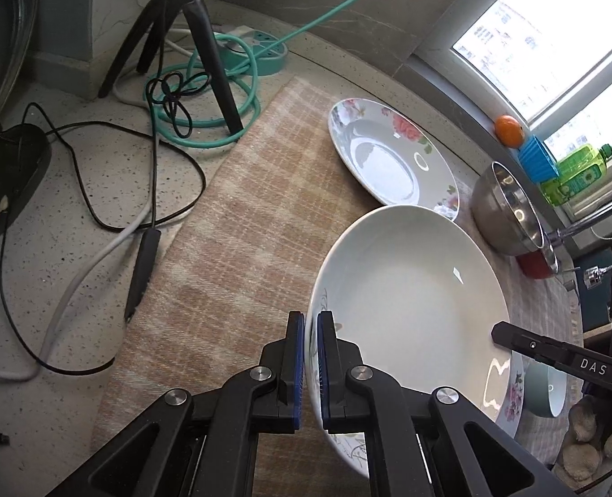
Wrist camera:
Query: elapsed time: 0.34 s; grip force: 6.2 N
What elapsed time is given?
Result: The elapsed time given is 0.34 s.
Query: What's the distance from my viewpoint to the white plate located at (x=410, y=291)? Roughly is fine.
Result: 18 cm from the camera.
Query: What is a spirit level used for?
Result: A spirit level is used to check whether a surface is perfectly horizontal or vertical.
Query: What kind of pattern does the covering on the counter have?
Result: It has a checked pattern in brown and beige tones.
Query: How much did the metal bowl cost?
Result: I can't tell the bowl's price from the photo.
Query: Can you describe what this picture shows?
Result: A black gripper reaches over a kitchen counter with plates, a metal bowl, a window and several loose cables.
